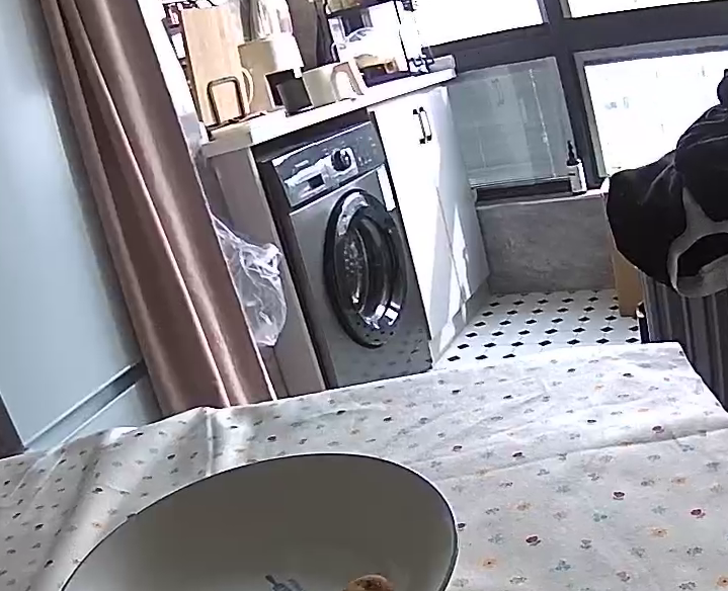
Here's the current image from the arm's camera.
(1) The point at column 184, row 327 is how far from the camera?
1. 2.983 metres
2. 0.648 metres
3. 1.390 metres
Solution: 3
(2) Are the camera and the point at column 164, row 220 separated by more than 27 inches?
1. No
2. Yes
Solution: 2
